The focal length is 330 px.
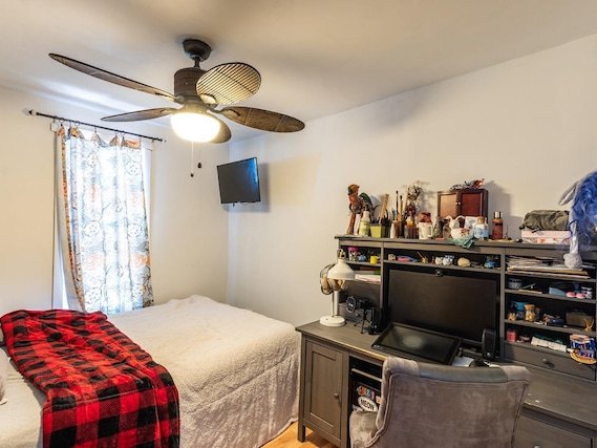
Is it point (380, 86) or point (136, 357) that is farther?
point (380, 86)

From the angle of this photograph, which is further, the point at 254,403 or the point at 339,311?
the point at 339,311

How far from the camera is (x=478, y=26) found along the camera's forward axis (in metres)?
1.68

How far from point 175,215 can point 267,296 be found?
4.35 feet

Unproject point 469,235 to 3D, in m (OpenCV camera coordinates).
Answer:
(1.00, 0.07, 1.92)

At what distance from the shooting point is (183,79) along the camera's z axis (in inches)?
69.9

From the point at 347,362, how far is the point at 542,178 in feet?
5.12

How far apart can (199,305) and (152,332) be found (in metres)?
0.74

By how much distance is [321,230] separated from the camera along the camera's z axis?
9.96 ft

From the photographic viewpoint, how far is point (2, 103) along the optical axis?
259 centimetres

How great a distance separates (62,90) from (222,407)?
8.84ft

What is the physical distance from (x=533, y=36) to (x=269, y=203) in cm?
252

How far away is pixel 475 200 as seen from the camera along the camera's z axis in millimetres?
2010

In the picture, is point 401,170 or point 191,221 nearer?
point 401,170

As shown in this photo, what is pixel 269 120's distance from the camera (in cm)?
199

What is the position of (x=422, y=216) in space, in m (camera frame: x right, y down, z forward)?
(0.84, -0.05, 2.24)

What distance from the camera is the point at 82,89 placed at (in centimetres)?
263

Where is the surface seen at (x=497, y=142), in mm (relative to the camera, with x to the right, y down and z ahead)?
(1239, -508, 2037)

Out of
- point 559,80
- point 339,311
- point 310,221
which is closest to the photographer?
point 559,80

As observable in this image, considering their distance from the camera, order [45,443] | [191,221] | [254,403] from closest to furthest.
[45,443] → [254,403] → [191,221]

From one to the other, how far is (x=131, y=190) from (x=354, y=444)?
2844 millimetres

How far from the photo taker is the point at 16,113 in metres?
2.65

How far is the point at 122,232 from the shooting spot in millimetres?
3137
